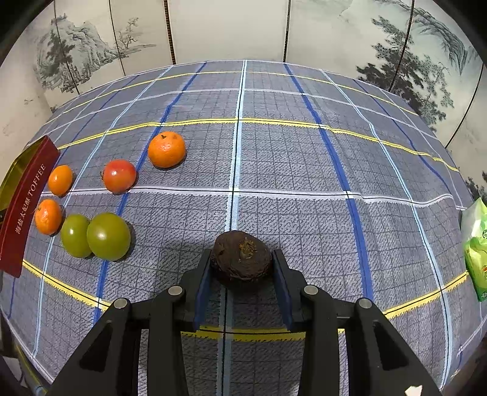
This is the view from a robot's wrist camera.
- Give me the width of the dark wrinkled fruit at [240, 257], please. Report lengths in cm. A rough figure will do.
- 4 cm
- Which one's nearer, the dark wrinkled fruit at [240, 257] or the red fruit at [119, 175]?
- the dark wrinkled fruit
